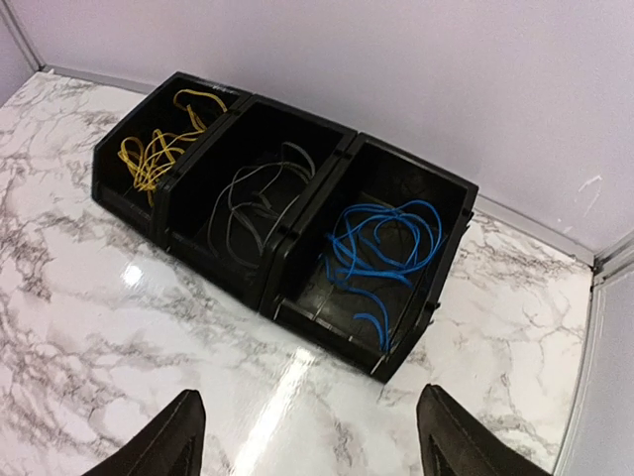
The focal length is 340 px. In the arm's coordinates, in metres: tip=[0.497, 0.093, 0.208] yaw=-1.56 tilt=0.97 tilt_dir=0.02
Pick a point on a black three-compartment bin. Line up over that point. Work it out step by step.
Black three-compartment bin: pixel (248, 208)
Going straight down, the gripper lands at: (312, 410)
Offset right in the picture ≈ -0.065 m
Offset up in the picture ≈ 0.198 m
Picture right, in the arm's axes = (cos(yaw), sin(yaw)) = (cos(-1.56), sin(-1.56)) = (0.011, -1.000)
Picture up, in the arm's axes = (-sin(yaw), cos(yaw)) = (1.000, 0.011)
Move = offset right × picture right + offset up × picture up = -0.065 × (0.011, -1.000) + 0.198 × (1.000, 0.011) = (0.197, 0.067) m
Target = tip + move = (0.497, 0.093) + (0.197, 0.067) = (0.694, 0.160) m
Length of the move = √(0.197² + 0.067²) = 0.208 m
Already lined up (within 0.02 m)? 0.208 ≥ 0.02, so no
